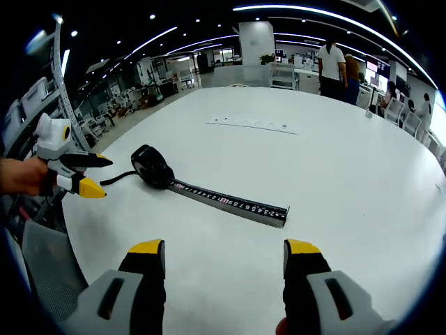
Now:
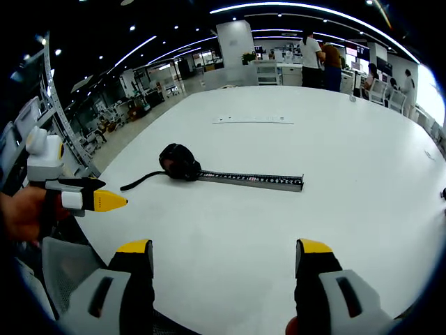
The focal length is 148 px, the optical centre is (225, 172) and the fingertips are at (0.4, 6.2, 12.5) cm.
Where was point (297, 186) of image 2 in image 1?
[278, 221]
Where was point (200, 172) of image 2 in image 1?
[171, 181]
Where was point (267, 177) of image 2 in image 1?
[243, 202]
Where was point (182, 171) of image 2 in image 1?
[150, 176]
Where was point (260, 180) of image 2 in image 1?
[233, 204]
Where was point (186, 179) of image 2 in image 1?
[154, 185]
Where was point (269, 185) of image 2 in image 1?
[244, 213]
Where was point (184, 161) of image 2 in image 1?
[151, 166]
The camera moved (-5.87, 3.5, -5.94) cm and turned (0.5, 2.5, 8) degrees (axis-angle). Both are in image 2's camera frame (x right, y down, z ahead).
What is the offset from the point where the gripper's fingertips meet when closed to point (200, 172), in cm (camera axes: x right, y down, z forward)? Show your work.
Match in image 1: (171, 181)
Lens distortion: small
Without the rotation = (171, 181) rotated by (-0.5, -2.5, -8) degrees = (165, 190)
Shift in x = 165 - 200 = -35 px
Pixels from centre = 165 - 225 = -60 px
Depth = (focal length · move right - pixels from centre · move ahead) / shift = (148 · (-5.87) - (-60) · (-5.94)) / (-35) = (-868.76 - 356.4) / (-35) = -1225.16 / (-35) = 35.0 cm
Right of the camera = (x - centre x) · depth / focal length = (200 - 225) · 35.0 / 148 = -5.9 cm
Down from the camera = (y - centre y) · depth / focal length = (172 - 172) · 35.0 / 148 = 0.0 cm
From the fingertips = (right, down, depth) - fingertips = (-5.9, 0.0, 35.0) - (0.4, 6.2, 12.5) = (-6.3, -6.2, 22.5) cm
Would the fingertips close on that exact spot? no
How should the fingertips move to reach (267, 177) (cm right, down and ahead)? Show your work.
Match in image 1: (243, 202)
Lens distortion: small
Without the rotation = (243, 202) rotated by (-0.5, -2.5, -8) degrees = (241, 201)
Shift in x = 241 - 267 = -26 px
Pixels from centre = 241 - 225 = 16 px
Depth = (focal length · move right - pixels from centre · move ahead) / shift = (148 · (-5.87) - 16 · (-5.94)) / (-26) = (-868.76 - (-95.04)) / (-26) = -773.72 / (-26) = 29.8 cm
Right of the camera ≈ 8.8 cm
Down from the camera ≈ 1.1 cm
From the fingertips = (right, down, depth) - fingertips = (8.8, 1.1, 29.8) - (0.4, 6.2, 12.5) = (8.4, -5.1, 17.3) cm
Would the fingertips close on that exact spot? no
